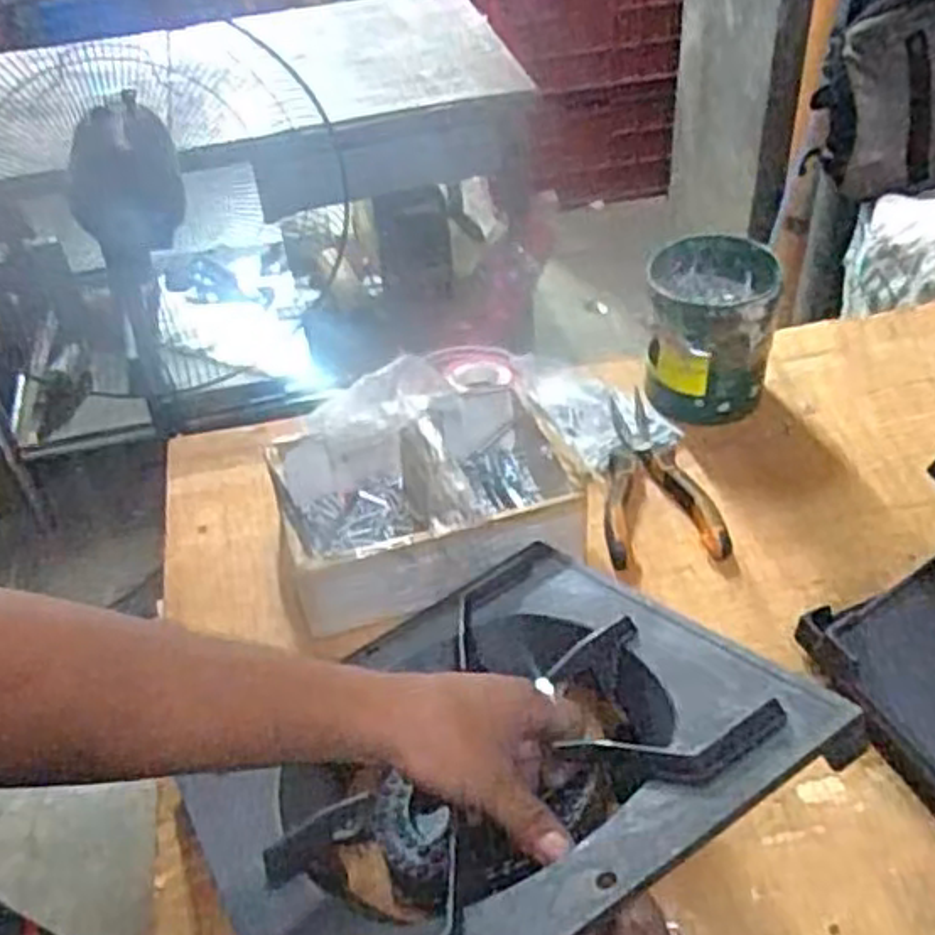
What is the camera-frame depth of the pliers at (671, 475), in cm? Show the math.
Opposite edges: (615, 393), (617, 572)
True span across the view ≈ 14.9 cm
Span in the image = sqrt((617 - 615)^2 + (572 - 393)^2) = 179 px
Focal length ≈ 990 px
Depth = focal length * true span / span in the image = 990 * 14.9 / 179 = 82.4 cm
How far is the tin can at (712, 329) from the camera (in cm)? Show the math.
Opposite edges: (712, 233), (712, 426)
True span across the view ≈ 17.2 cm
Span in the image = 426 - 233 = 193 px
Depth = focal length * true span / span in the image = 990 * 17.2 / 193 = 88.2 cm
